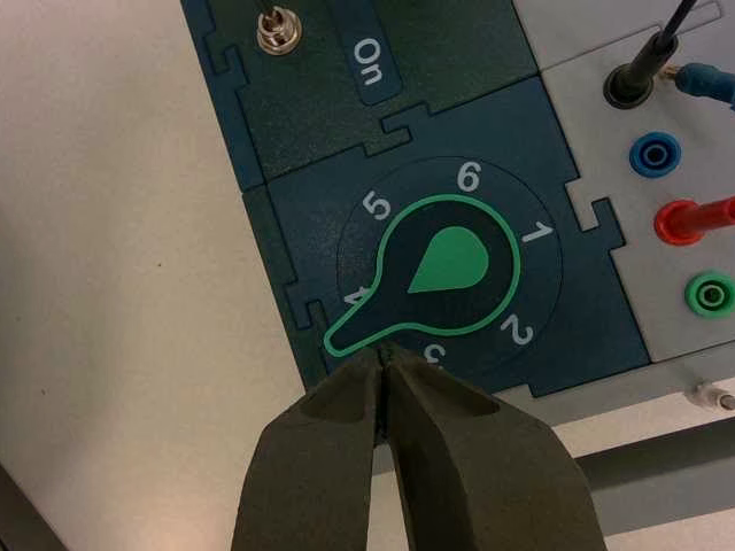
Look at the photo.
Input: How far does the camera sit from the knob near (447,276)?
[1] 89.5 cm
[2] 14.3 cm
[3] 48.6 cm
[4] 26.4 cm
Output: [2] 14.3 cm
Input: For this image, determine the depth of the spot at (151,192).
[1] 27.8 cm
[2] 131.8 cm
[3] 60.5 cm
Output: [1] 27.8 cm
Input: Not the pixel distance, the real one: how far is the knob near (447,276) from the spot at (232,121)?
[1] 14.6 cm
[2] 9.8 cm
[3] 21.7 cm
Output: [2] 9.8 cm
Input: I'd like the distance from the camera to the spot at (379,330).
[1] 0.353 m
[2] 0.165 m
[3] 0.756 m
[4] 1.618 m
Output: [2] 0.165 m
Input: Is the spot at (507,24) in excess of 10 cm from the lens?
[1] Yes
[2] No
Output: [1] Yes
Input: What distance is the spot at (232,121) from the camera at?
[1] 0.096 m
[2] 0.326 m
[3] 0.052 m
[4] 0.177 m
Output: [4] 0.177 m
